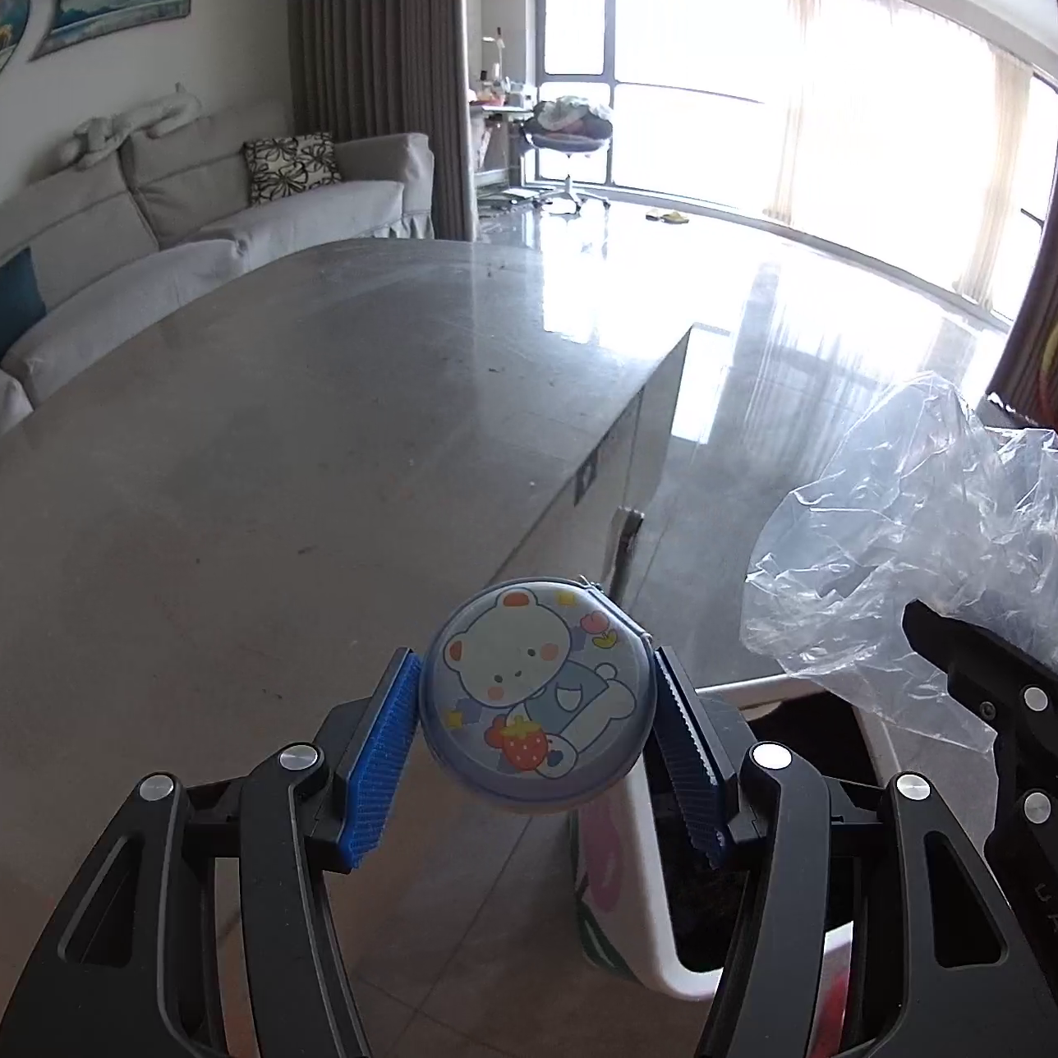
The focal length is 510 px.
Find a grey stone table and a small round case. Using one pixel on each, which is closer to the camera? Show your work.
Grey stone table: pixel (241, 484), depth ≈ 27.3 cm
Small round case: pixel (529, 714), depth ≈ 9.9 cm
Compare the depths: 9.9 < 27.3
Closer to the camera: small round case
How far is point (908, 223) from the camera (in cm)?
213.0
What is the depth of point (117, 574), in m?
0.22
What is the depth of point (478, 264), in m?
0.55
